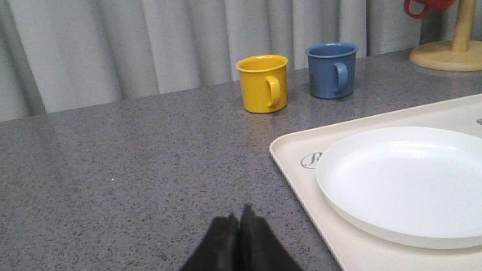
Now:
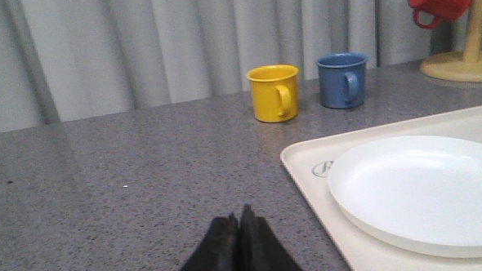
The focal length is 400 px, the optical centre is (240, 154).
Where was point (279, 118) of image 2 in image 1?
[268, 109]
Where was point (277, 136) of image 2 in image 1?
[266, 127]
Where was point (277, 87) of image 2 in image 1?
[267, 78]
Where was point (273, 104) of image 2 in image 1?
[262, 95]
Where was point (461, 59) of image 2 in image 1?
[451, 48]
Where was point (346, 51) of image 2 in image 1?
[337, 40]
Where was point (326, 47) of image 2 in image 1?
[316, 37]
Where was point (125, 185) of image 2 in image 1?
[112, 179]
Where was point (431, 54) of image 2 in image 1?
[421, 43]
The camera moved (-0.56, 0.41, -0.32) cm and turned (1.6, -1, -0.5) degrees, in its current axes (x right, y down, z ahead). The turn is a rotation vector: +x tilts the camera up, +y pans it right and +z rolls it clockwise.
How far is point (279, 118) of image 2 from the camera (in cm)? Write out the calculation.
In image 1: (268, 109)
Lens distortion: small
With the camera's turn undone = (268, 109) rotated by (-1.6, 1, 0.5) degrees = (275, 121)
Shift in x = 275 - 279 = -4 px, too small to triangulate
Depth: about 59.7 cm
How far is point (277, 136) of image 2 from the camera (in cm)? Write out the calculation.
In image 1: (266, 127)
Lens distortion: small
With the camera's turn undone = (266, 127) rotated by (-1.6, 1, 0.5) degrees = (273, 138)
Shift in x = 273 - 277 = -4 px, too small to triangulate
Depth: about 55.5 cm
